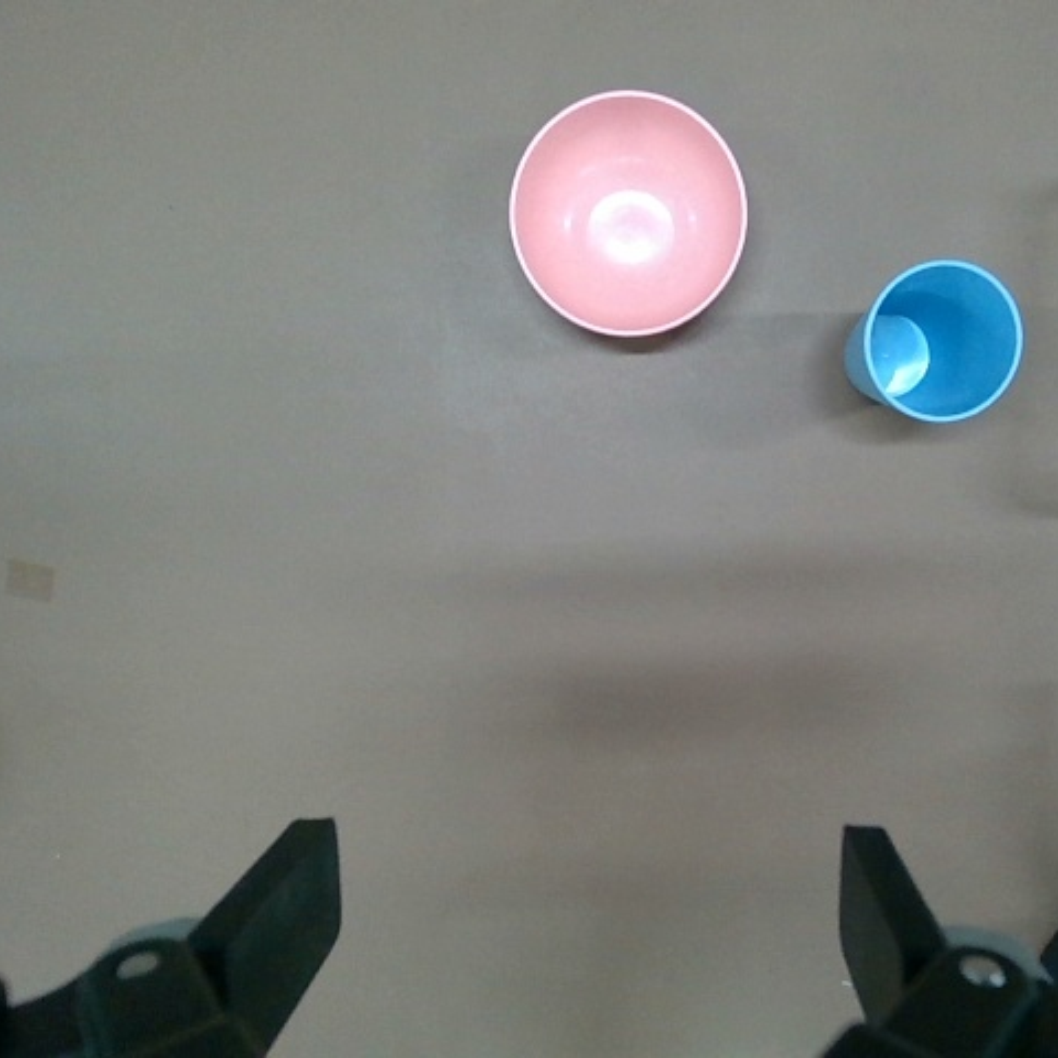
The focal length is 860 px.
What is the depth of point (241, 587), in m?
0.56
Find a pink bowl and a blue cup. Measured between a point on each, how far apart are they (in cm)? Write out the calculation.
Pink bowl: pixel (627, 188), depth ~ 51.8 cm
Blue cup: pixel (935, 351), depth ~ 53.5 cm
Gap across the image ~ 21.6 cm
Depth gap = 53.5 - 51.8 = 1.7 cm
Distance = sqrt(gap across the image**2 + depth gap**2) = sqrt(21.6**2 + 1.7**2) = 21.7 cm
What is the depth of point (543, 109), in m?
0.53
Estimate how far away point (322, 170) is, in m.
0.53
